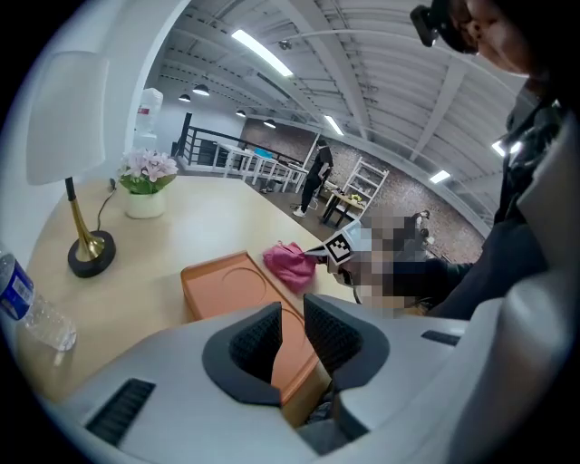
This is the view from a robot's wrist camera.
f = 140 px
What is the depth value of the cloth located at [288, 264] in feet? Use a full sentence.
Seen from the camera, the cloth located at [288, 264] lies at a depth of 1.2 feet.

How much is the distance from the spot at pixel [206, 159] to the tray located at [227, 285] in feet? Use a full sentence.
The 3D distance between the spot at pixel [206, 159] and the tray located at [227, 285] comes to 13.8 feet.

Is the distance from the camera to the spot at pixel [321, 107] smaller than the distance from the camera to the tray located at [227, 285]?
No.

I'd like the distance from the camera to the spot at pixel [206, 159]. Measure in feet. Use a full sentence.
The estimated depth of the spot at pixel [206, 159] from the camera is 10.4 feet.

